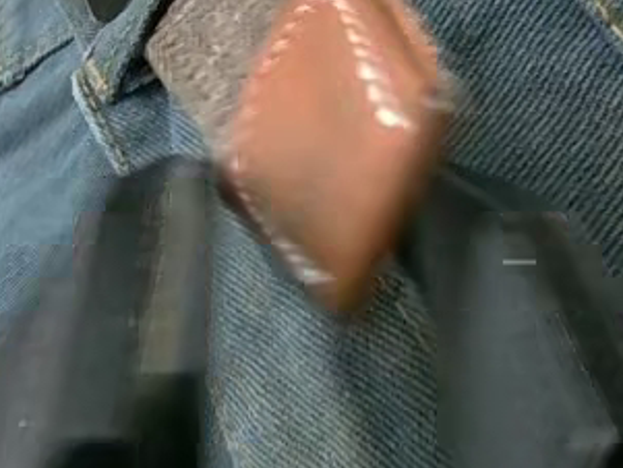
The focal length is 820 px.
**Question:** Of the two, the surface at (365, 102) and the surface at (603, 143), which is closest to the camera?
**Answer:** surface at (365, 102)

**Question:** Which one is farther, camera-wise: the surface at (313, 284) or the surface at (547, 390)?
**Answer:** surface at (313, 284)

**Question:** What's the depth of the surface at (274, 156) in this frame, in cm? Number only.
**Answer:** 9.0

